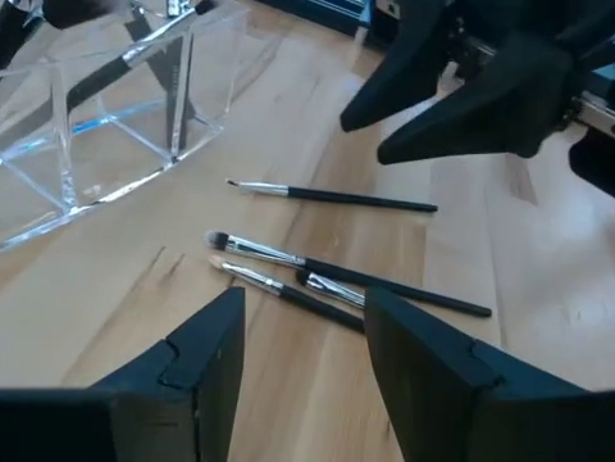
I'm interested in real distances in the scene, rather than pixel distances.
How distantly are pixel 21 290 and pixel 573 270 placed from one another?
316 mm

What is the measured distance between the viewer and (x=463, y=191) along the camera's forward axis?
1.032 ft

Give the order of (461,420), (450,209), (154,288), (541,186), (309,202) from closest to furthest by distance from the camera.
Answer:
(461,420), (154,288), (309,202), (450,209), (541,186)

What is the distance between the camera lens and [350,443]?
0.520 feet

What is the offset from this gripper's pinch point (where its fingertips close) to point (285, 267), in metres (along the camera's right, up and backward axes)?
(-0.012, 0.002, -0.101)

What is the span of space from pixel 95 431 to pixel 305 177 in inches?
9.49

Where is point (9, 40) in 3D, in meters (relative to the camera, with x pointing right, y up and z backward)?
(-0.099, 0.063, -0.128)

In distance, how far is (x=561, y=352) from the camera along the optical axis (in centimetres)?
22.8

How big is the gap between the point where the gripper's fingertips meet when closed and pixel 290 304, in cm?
8.7

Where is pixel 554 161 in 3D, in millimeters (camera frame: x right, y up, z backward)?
(226, 64, -402)

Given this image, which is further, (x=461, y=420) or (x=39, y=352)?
(x=39, y=352)

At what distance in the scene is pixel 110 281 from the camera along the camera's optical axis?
174mm

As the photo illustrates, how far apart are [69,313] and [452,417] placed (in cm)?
14.9

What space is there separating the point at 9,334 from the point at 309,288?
128mm

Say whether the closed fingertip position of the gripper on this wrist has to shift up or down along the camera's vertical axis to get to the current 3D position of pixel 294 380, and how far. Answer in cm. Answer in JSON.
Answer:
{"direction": "down", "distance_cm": 4.1}

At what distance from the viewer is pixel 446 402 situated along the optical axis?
0.227 feet

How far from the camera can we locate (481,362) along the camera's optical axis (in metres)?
0.07

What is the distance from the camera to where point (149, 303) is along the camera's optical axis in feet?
0.57

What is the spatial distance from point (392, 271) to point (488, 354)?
161mm

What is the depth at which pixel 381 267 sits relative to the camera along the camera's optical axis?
0.23 metres

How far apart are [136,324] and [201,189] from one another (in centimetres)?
9.2

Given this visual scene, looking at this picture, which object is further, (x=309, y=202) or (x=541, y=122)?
(x=309, y=202)

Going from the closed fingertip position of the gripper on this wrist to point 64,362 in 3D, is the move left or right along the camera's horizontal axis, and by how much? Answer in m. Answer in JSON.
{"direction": "left", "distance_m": 0.090}

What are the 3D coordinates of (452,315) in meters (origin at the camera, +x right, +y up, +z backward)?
(0.075, -0.044, -0.223)

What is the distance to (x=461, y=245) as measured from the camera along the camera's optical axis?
10.51 inches

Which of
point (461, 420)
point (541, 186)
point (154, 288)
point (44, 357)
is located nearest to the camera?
point (461, 420)

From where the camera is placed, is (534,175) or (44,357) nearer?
(44,357)
